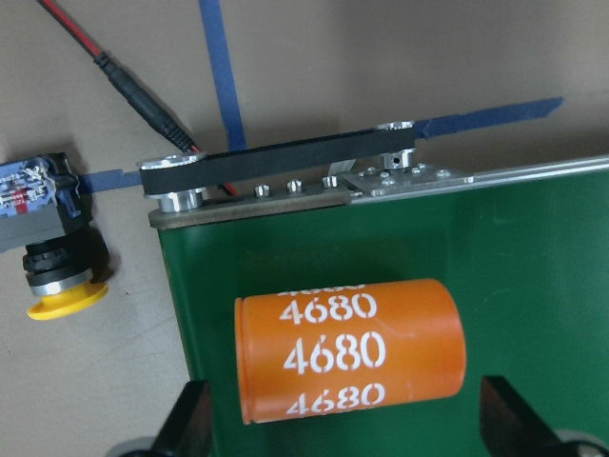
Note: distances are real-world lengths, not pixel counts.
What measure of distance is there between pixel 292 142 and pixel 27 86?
0.142 meters

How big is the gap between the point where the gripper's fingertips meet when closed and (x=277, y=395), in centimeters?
2.3

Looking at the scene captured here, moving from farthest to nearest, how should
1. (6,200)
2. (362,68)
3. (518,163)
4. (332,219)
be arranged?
(518,163) → (362,68) → (6,200) → (332,219)

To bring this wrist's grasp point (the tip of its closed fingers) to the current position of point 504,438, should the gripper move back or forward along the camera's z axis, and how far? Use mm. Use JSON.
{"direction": "back", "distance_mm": 35}

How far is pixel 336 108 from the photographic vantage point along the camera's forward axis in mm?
251

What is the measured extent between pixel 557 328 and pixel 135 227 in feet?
0.761

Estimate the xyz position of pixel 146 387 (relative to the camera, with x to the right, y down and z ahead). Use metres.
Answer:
(-0.102, 0.100, 0.280)

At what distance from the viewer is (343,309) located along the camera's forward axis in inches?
6.63

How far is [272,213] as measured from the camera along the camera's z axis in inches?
7.37

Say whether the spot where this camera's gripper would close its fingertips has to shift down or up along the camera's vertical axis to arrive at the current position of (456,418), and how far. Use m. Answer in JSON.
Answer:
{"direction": "down", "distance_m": 0.037}

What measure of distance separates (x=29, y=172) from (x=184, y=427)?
16.3 centimetres

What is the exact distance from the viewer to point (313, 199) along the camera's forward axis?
0.187 m

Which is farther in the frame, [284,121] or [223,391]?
[284,121]

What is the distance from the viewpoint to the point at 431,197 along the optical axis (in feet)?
0.640

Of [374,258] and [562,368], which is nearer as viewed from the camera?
[374,258]

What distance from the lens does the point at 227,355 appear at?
0.656ft

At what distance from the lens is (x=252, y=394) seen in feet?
0.515

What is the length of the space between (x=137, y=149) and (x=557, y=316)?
236 millimetres

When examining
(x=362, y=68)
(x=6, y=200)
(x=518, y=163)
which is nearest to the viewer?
(x=6, y=200)

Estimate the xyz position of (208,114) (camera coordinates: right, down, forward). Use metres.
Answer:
(-0.054, -0.064, 0.243)

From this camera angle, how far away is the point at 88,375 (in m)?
0.274

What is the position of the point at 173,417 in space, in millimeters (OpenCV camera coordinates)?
(-37, 52, 122)

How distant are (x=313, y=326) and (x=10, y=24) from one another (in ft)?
0.702

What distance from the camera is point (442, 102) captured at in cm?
25.7

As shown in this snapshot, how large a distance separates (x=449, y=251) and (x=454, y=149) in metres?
0.088

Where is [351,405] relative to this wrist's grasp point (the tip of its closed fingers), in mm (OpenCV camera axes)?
(4, 9, 7)
